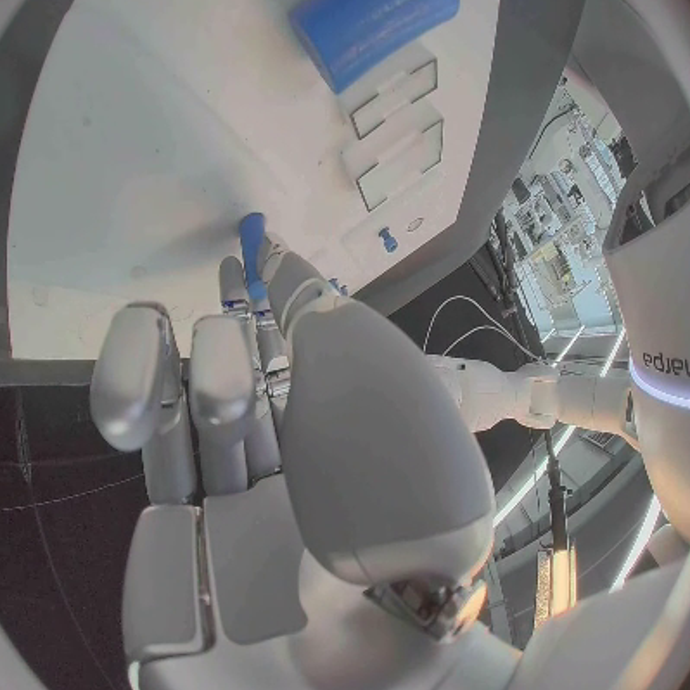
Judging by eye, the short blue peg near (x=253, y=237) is 0.118 m from the camera.
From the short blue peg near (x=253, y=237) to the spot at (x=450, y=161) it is 0.199 m.
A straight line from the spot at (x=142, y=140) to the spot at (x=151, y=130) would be 0.005 m long.
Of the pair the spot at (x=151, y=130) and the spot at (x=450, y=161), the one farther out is the spot at (x=450, y=161).
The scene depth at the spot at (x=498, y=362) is 0.727 m.
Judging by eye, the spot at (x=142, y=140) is 0.058 m from the camera.
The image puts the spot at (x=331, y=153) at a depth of 0.127 m.
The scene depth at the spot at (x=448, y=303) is 0.751 m.
